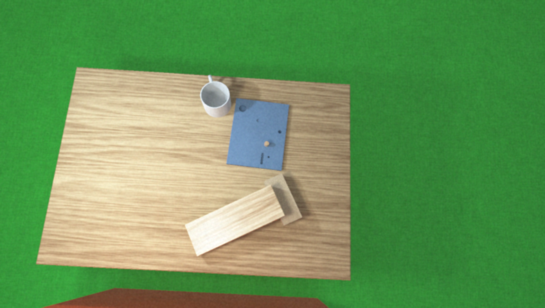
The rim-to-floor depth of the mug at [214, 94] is 2.7 inches.
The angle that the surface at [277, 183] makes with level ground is 0 degrees.
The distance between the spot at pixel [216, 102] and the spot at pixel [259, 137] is 6.5 inches.
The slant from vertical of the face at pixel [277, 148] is 90 degrees.
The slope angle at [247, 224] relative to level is 8 degrees.
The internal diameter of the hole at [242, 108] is 0.8 inches.
